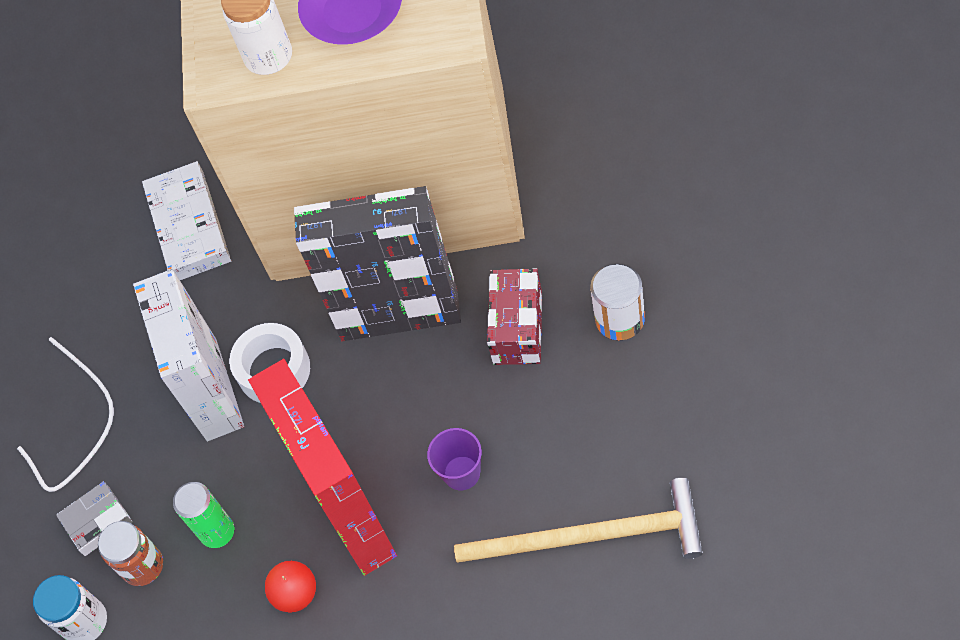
Q: Could you tell me how far apart the hammer near x=599, y=531 and the can near x=203, y=514 really are (meters)?
A: 0.5 m
Q: Tell me how far into the scene the can near x=203, y=514 sits, measured from the camera. Give it in meters.
A: 2.2 m
Q: I'd like the distance from the camera to the box near x=515, y=317. Give it in meters.
A: 2.3 m
Q: What depth would a depth sensor at the camera report for pixel x=914, y=308 (meters)?
A: 2.3 m
Q: Which is closer to where the photo was taken from, the hammer near x=599, y=531 or pixel x=711, y=54?
A: The hammer near x=599, y=531
Q: Let me know the depth of pixel x=466, y=431. Give it in meters.
A: 2.2 m
Q: Find the difference in distance from the camera, pixel x=519, y=131 versus pixel x=859, y=622. Give it in meters.
A: 0.4 m
Q: What's the distance from my viewpoint to pixel x=510, y=65 (meters)?
A: 2.6 m
